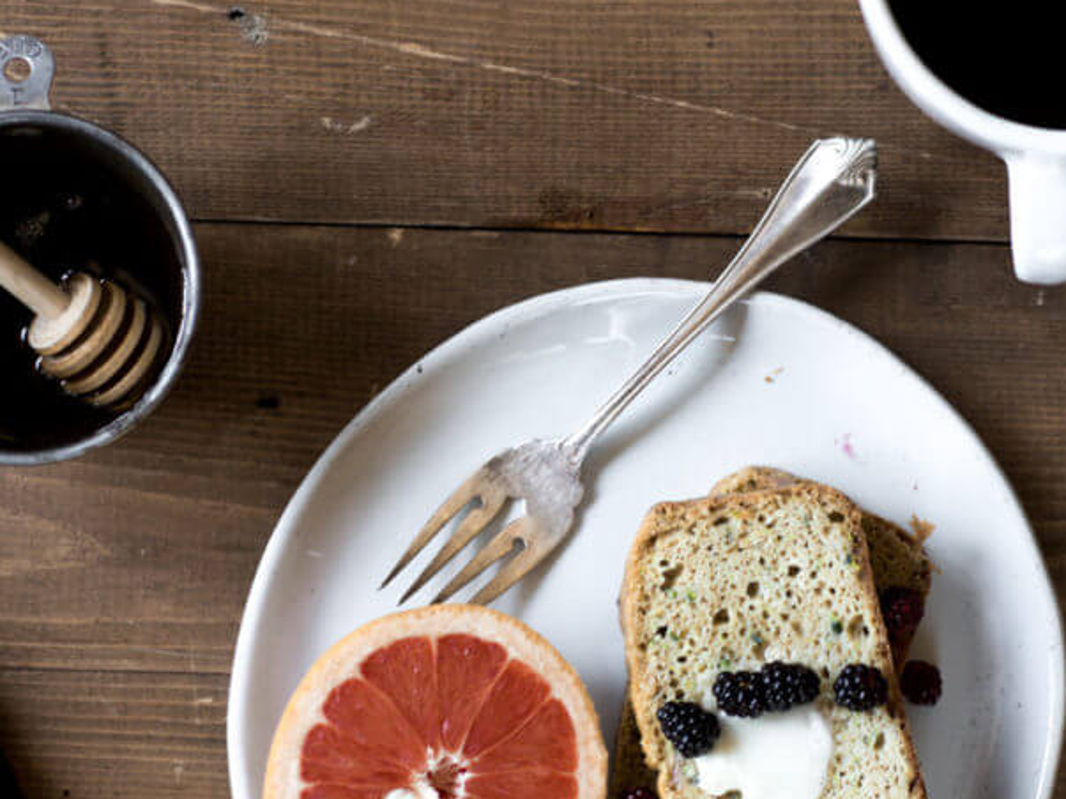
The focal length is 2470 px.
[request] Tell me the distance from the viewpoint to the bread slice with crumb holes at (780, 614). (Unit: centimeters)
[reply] 63.0 cm
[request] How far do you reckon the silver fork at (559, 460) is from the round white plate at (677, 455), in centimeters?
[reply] 3.1 cm
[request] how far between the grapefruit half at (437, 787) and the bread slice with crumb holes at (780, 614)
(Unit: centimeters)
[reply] 9.8 cm
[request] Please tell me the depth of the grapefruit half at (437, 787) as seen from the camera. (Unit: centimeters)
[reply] 61.1 cm
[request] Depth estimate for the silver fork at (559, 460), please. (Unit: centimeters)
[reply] 63.9 cm
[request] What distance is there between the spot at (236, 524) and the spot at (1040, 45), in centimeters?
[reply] 24.4 cm
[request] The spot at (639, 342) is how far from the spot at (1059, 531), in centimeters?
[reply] 12.5 cm
